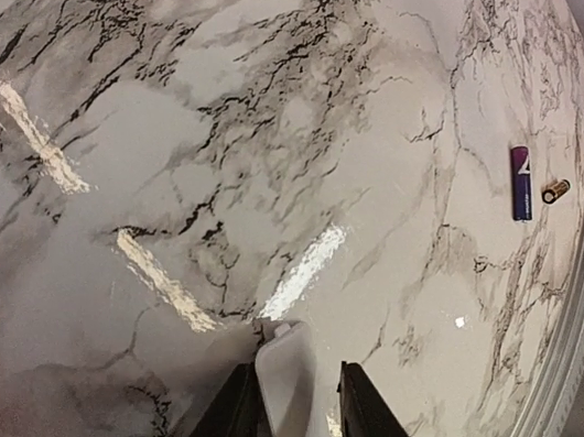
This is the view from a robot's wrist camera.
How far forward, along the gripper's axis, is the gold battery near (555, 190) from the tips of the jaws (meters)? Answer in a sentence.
Measured along the approach axis, the fingertips are short of the gold battery near (555, 190) by 0.133m.
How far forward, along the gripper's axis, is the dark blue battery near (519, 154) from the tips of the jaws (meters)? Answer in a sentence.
Measured along the approach axis, the fingertips are short of the dark blue battery near (519, 154) by 0.117m.
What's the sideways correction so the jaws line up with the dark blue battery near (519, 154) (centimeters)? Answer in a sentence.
To line the gripper up with the dark blue battery near (519, 154), it needs to move 12.9cm to the right.
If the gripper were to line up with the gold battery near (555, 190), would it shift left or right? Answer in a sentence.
The gold battery near (555, 190) is positioned to the gripper's right.
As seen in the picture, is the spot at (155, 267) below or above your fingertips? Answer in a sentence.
The spot at (155, 267) appears above the fingertips in the picture.
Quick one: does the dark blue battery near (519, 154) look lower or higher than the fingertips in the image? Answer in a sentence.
In the image, the dark blue battery near (519, 154) appears higher than the fingertips.
